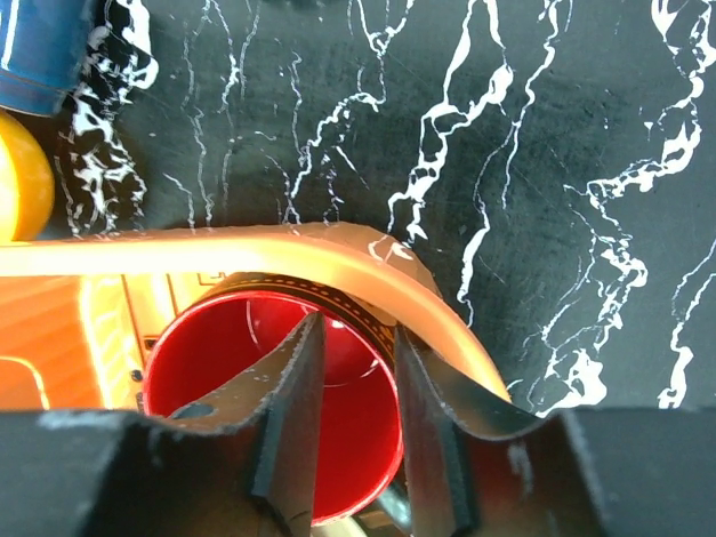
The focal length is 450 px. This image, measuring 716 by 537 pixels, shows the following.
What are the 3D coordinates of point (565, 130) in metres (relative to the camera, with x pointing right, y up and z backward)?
(0.119, 0.079, -0.254)

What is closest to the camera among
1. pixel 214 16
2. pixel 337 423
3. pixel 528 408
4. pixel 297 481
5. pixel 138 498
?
pixel 138 498

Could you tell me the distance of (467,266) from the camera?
28.1cm

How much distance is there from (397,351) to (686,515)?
0.323 ft

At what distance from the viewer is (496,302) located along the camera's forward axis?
0.283 meters

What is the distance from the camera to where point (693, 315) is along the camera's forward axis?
0.267m

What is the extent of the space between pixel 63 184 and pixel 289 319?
19.0 centimetres

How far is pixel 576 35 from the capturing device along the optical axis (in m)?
0.242

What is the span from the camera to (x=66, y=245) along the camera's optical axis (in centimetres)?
12.8

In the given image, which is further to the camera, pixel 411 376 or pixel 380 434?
pixel 380 434

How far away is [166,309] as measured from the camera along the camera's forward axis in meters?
0.295

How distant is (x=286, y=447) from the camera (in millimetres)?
73

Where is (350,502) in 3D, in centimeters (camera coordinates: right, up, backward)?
(-0.3, -9.4, -17.7)

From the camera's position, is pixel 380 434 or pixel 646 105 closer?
pixel 380 434

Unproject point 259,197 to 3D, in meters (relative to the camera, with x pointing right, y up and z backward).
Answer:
(-0.063, 0.046, -0.290)

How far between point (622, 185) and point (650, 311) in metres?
0.080

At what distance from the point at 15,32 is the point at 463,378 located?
0.281 m

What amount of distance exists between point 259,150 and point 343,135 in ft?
0.177

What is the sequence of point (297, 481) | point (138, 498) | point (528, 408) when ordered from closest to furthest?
point (138, 498)
point (297, 481)
point (528, 408)

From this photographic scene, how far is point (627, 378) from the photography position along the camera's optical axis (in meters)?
0.282

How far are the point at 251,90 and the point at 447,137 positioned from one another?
12.2 cm

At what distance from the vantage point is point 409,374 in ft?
0.317

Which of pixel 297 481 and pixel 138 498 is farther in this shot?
pixel 297 481
